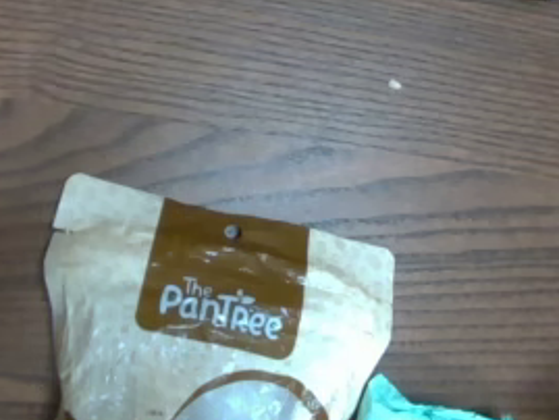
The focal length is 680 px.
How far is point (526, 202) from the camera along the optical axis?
347mm

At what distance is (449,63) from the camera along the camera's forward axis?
0.34m

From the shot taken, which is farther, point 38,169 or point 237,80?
point 237,80

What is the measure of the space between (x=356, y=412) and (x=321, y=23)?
186 mm

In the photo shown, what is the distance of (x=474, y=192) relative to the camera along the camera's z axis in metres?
0.34

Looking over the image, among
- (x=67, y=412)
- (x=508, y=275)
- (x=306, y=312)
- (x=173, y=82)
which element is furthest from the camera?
(x=508, y=275)

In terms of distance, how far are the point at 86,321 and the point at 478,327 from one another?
19.1 cm

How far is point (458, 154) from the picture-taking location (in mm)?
341

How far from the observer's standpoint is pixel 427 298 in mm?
333

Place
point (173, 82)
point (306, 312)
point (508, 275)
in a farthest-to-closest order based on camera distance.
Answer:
point (508, 275)
point (173, 82)
point (306, 312)

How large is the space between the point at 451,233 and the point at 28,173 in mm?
203

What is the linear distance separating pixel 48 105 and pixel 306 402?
17.5cm

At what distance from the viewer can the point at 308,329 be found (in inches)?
11.56

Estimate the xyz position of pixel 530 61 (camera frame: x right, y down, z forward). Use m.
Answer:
(0.127, -0.075, 0.353)

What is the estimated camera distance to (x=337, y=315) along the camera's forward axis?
300 mm

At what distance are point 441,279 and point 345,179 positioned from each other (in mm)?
69

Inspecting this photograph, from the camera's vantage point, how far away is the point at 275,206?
321mm

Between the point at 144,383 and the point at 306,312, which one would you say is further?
the point at 306,312

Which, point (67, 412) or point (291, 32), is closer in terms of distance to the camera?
point (67, 412)

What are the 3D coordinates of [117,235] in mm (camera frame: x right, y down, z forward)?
(-71, 11, 291)

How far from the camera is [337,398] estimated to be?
299mm

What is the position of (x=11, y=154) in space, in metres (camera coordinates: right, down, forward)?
(-0.119, -0.024, 0.299)

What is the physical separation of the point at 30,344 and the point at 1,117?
102mm
